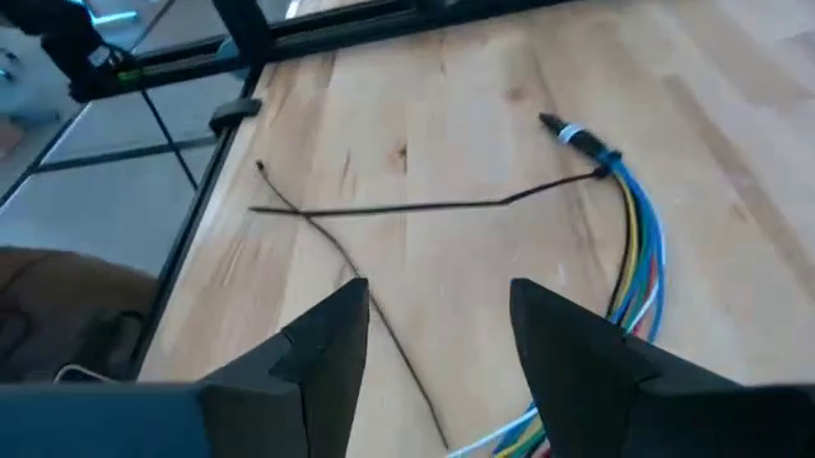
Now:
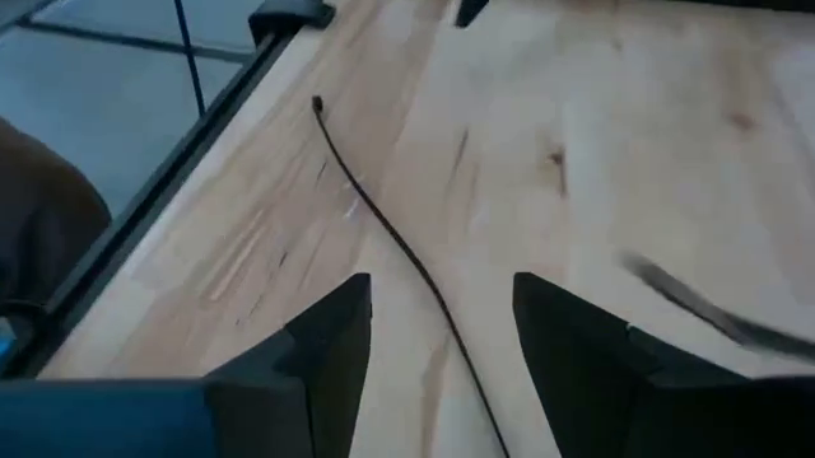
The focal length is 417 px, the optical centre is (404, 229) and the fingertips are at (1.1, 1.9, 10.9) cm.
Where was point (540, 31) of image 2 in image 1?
[394, 71]
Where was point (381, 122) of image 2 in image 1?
[299, 164]
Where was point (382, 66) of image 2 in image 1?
[295, 128]
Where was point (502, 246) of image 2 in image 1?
[372, 213]
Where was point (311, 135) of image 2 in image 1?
[259, 185]
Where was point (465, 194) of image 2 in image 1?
[350, 192]
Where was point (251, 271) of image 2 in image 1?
[236, 278]
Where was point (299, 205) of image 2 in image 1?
[259, 228]
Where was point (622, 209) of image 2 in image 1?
[439, 172]
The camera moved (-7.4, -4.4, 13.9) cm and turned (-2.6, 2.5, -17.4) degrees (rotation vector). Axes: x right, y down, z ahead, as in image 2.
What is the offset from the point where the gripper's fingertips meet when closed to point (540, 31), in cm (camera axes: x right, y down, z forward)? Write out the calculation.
Same point in image 1: (394, 71)
Lens distortion: small
With the camera's turn undone = (394, 71) rotated by (2.6, -2.5, 17.4) degrees = (427, 51)
Shift in x = 427 - 540 = -113 px
Pixels from centre = 427 - 404 = 23 px
Depth = (focal length * move right - pixels from centre * move ahead) / shift = (417 * (-7.4) - 23 * 13.9) / (-113) = (-3085.8 - 319.7) / (-113) = -3405.5 / (-113) = 30.1 cm
Right of the camera: about 9.9 cm
Down from the camera: about -14.5 cm
From the fingertips = (right, down, depth) - fingertips = (9.9, -14.5, 30.1) - (1.1, 1.9, 10.9) = (8.8, -16.4, 19.2) cm
Between the fingers? no
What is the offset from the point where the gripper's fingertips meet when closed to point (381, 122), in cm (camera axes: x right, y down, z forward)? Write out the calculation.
Same point in image 1: (299, 164)
Lens distortion: small
With the camera's turn undone = (299, 164) rotated by (2.6, -2.5, 17.4) degrees = (306, 112)
Shift in x = 306 - 381 = -75 px
Pixels from centre = 306 - 404 = -98 px
Depth = (focal length * move right - pixels from centre * move ahead) / shift = (417 * (-7.4) - (-98) * 13.9) / (-75) = (-3085.8 - (-1362.2)) / (-75) = -1723.6 / (-75) = 23.0 cm
Right of the camera = (x - centre x) * depth / focal length = (381 - 404) * 23.0 / 417 = -1.3 cm
Down from the camera = (y - centre y) * depth / focal length = (122 - 229) * 23.0 / 417 = -5.9 cm
From the fingertips = (right, down, depth) - fingertips = (-1.3, -5.9, 23.0) - (1.1, 1.9, 10.9) = (-2.4, -7.8, 12.1) cm
Between the fingers? no
